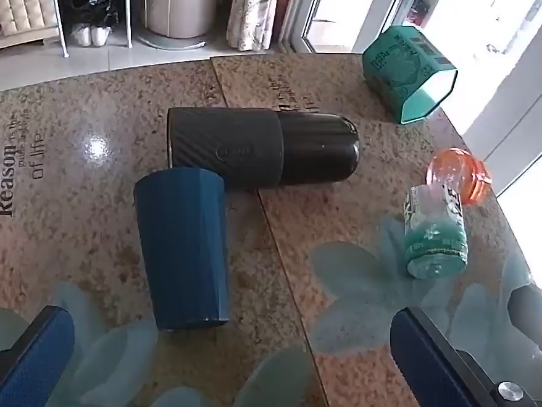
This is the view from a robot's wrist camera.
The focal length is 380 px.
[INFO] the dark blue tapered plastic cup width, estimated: 2.5 inches
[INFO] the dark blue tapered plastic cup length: 4.7 inches
